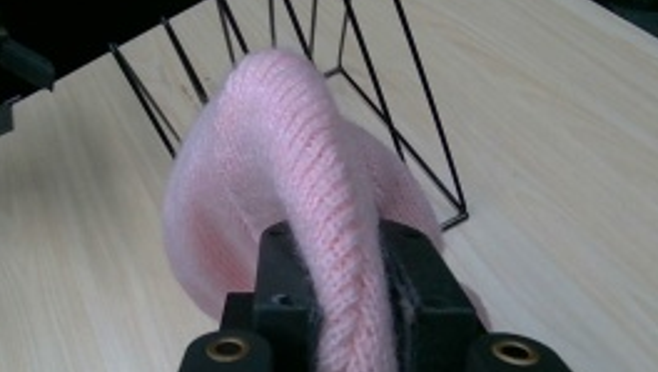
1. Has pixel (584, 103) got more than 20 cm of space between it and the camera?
Yes
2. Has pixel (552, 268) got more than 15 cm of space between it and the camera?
Yes
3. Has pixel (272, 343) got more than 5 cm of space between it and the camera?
Yes
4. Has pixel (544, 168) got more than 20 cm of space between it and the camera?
Yes
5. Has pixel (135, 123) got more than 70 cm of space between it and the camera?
No
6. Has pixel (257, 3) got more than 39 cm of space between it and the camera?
Yes
